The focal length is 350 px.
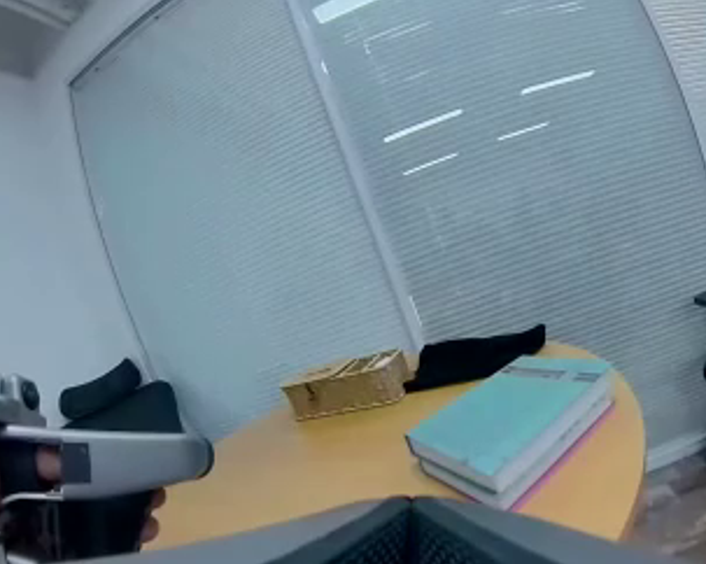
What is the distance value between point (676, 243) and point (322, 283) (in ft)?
3.699

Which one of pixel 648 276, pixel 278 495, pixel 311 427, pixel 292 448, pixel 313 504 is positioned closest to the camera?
pixel 313 504

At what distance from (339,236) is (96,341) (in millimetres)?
1053

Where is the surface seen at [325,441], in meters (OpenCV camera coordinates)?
(-0.062, 0.309, 0.652)

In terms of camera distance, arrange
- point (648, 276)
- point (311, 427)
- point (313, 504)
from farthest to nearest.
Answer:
1. point (648, 276)
2. point (311, 427)
3. point (313, 504)

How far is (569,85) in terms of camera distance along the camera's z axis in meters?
0.862

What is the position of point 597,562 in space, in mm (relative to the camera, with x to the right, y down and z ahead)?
(48, 58, 48)

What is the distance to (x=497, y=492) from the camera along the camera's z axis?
286mm

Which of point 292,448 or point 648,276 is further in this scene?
point 648,276

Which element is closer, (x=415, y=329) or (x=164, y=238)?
(x=415, y=329)

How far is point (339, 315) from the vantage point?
112.1 centimetres

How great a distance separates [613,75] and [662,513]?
4.552 feet

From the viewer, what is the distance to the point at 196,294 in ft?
4.092

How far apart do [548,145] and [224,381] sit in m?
1.332

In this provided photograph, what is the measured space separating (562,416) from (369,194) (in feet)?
2.824

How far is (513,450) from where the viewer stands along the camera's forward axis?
0.297 metres

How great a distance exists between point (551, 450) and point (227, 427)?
49.58 inches

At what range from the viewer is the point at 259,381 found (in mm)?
1222

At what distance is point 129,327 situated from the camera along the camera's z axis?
4.418ft

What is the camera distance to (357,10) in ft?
3.320

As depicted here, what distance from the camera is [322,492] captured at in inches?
18.55

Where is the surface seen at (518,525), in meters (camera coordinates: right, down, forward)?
(0.041, 0.063, 0.071)

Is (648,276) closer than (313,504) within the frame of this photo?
No
